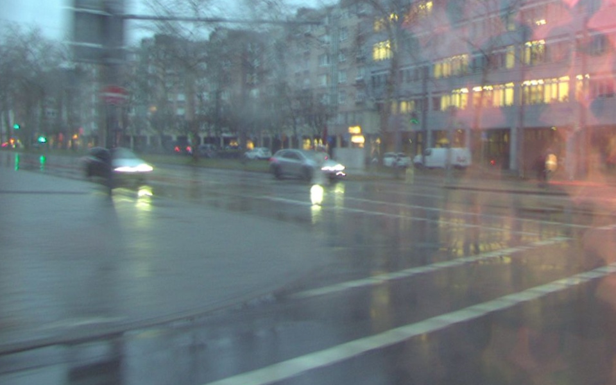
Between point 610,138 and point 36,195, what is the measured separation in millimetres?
46283

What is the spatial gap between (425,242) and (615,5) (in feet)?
144

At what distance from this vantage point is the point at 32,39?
237 ft

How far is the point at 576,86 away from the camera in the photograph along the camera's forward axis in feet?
167

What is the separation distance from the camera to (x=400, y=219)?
15.1 metres

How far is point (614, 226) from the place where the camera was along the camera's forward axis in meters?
14.1

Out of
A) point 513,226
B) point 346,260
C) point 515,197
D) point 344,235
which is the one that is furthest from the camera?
point 515,197

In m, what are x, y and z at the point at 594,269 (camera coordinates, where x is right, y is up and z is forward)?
(3.91, -1.01, 9.02)

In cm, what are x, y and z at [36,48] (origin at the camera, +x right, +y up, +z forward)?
(-3230, 1651, 7345)

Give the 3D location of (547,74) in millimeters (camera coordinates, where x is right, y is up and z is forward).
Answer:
(19758, 9437, 53494)

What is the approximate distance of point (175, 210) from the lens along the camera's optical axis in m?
15.3

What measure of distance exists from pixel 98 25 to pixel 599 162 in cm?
4648

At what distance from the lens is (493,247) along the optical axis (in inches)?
435

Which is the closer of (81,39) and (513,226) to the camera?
(513,226)

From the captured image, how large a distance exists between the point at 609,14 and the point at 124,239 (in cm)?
4730

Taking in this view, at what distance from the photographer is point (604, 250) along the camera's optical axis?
10.7 metres

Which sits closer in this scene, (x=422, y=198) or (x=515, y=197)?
(x=422, y=198)

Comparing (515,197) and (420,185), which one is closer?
(515,197)

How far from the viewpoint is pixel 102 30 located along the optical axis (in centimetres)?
1949

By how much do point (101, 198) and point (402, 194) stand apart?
973 centimetres

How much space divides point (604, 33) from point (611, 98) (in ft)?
16.2

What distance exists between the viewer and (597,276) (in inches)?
336

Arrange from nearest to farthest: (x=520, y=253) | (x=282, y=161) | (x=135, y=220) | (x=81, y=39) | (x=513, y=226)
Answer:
(x=520, y=253)
(x=135, y=220)
(x=513, y=226)
(x=81, y=39)
(x=282, y=161)
